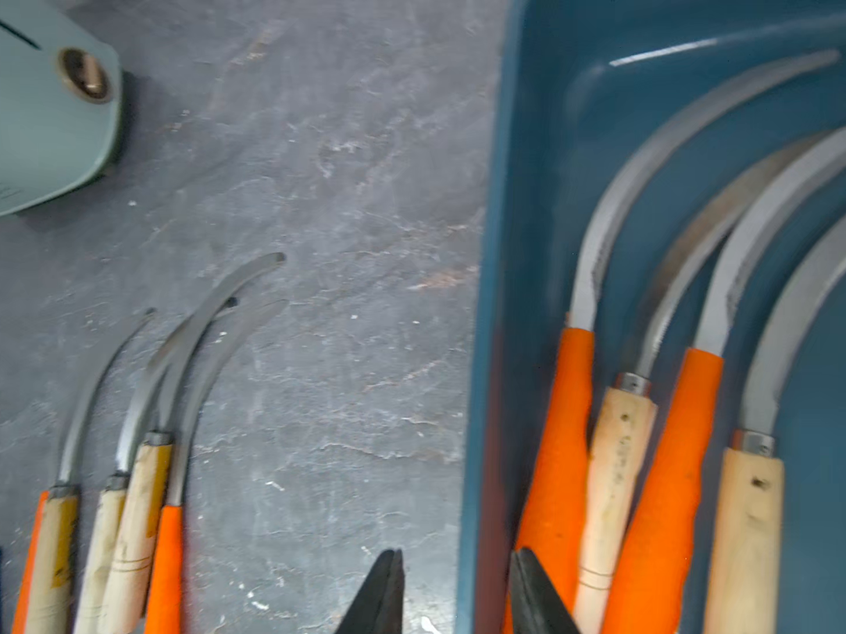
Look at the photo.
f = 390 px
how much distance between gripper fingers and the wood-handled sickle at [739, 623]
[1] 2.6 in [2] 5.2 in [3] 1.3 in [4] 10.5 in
2
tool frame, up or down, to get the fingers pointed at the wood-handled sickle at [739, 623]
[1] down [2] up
1
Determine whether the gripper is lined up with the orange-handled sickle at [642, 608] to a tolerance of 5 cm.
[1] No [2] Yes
1
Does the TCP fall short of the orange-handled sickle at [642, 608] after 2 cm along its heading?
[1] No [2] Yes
2
